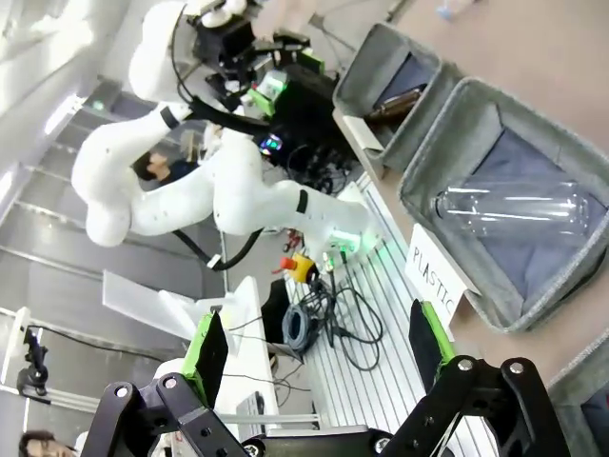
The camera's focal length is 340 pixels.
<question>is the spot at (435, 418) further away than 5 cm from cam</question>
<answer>Yes</answer>
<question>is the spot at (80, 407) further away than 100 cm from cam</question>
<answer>Yes</answer>
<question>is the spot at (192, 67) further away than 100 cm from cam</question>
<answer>No</answer>
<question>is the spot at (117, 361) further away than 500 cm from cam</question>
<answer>No</answer>
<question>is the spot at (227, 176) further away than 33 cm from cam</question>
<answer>Yes</answer>
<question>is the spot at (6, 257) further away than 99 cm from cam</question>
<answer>Yes</answer>
